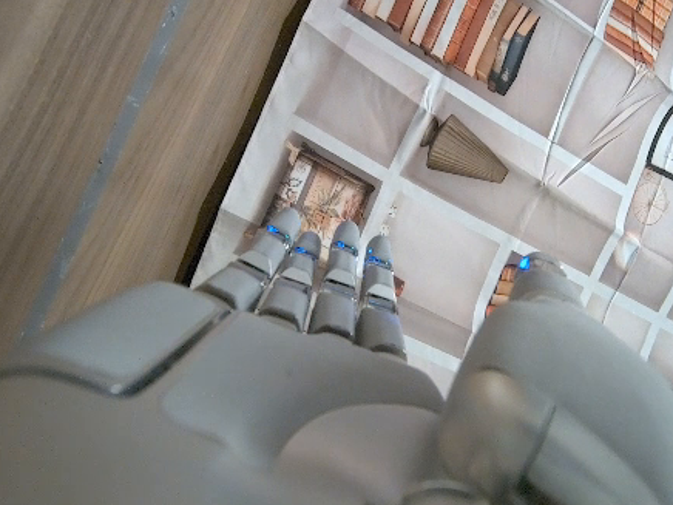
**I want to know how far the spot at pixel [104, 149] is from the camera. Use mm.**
About 249 millimeters

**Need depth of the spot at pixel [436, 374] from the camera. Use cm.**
About 47.0 centimeters

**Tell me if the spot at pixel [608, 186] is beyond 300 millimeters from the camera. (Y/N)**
Y

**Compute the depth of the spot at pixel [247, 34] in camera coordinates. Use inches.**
About 14.5 inches

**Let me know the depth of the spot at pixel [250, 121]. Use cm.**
About 46.7 centimeters

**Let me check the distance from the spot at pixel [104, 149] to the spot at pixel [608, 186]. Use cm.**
About 62.8 centimeters

